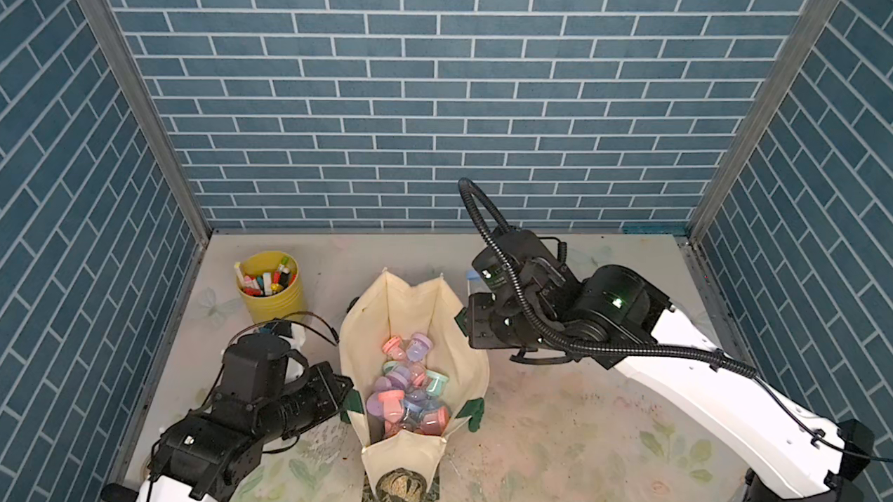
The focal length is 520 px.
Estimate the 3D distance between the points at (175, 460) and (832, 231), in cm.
100.2
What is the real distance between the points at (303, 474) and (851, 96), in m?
1.076
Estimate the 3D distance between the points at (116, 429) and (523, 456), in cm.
73.2
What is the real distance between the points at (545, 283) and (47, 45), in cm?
80.7
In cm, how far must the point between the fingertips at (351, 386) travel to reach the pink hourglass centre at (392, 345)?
23.6
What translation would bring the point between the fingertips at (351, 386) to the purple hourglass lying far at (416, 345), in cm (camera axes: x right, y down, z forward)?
8.8, -3.2, 21.0
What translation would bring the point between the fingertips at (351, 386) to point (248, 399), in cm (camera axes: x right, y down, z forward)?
-7.4, -3.0, -20.8
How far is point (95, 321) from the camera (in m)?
0.869
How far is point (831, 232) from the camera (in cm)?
85.1
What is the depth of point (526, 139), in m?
1.071
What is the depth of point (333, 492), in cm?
85.3
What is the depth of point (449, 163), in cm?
112.2
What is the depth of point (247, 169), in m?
1.132
